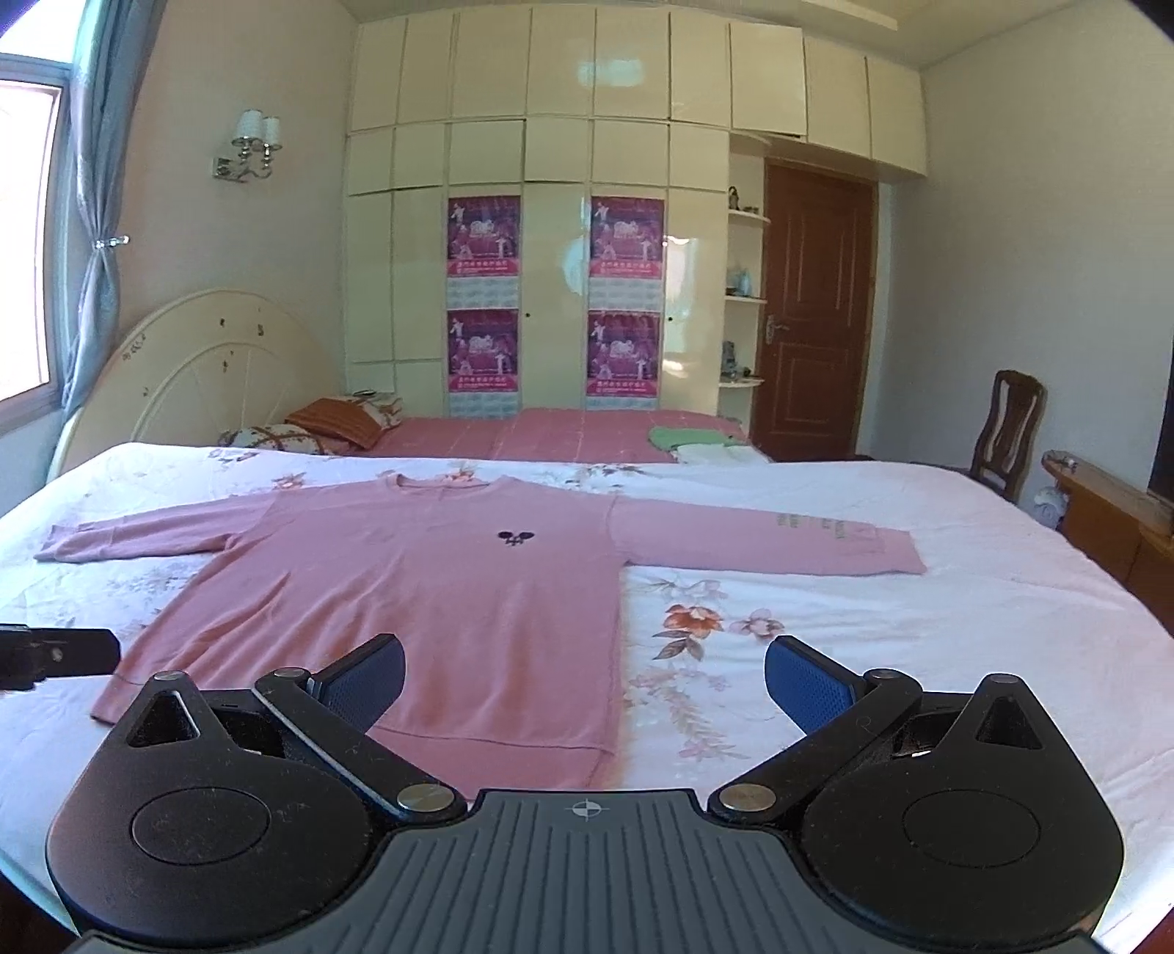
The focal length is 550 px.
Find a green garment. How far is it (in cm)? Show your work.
Location: (690, 437)
Edges: (647, 438), (740, 443)
Span in the image = sqrt((740 - 647)**2 + (443 - 438)**2) = 93 px
Real span ~ 33.7 cm
Distance = focal length * real span / span in the image = 550 * 33.7 / 93 = 199.3 cm
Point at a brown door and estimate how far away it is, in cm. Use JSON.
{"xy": [815, 322], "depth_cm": 297.8}
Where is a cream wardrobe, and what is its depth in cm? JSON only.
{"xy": [558, 241], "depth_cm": 243.9}
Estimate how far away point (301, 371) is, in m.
2.142
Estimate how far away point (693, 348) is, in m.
2.644
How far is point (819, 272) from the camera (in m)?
2.867
